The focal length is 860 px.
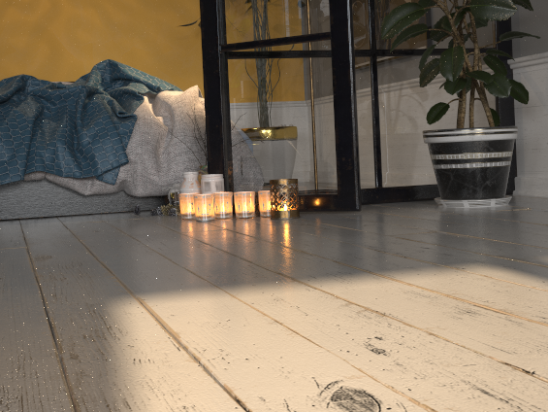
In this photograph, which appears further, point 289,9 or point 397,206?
point 397,206

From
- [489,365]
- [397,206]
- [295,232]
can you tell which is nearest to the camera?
[489,365]

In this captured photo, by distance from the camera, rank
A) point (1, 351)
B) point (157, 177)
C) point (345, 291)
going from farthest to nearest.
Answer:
point (157, 177)
point (345, 291)
point (1, 351)

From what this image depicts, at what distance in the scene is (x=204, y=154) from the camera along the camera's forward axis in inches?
144

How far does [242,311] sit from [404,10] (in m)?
2.04

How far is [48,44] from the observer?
5.76 meters

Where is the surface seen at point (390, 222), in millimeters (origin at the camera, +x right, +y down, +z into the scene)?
(376, 51, 2788)

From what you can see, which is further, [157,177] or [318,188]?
[157,177]

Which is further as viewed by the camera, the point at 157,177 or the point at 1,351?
the point at 157,177

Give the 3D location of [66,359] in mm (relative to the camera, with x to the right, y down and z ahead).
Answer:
(-263, 193, 1089)

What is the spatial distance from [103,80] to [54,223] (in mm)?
1108

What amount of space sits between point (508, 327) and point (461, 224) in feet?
4.71

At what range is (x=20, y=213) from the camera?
3.69 meters

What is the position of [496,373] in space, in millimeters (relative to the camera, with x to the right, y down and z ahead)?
(239, 180, 939)

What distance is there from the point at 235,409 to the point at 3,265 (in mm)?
1382

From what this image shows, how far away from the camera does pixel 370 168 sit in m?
3.63

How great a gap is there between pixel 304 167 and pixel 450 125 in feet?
2.77

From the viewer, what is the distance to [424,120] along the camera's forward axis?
146 inches

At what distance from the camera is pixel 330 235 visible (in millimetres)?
2434

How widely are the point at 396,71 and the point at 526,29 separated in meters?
0.60

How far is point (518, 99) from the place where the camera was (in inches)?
134

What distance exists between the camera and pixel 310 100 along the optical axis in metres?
3.21

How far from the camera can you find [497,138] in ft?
10.4
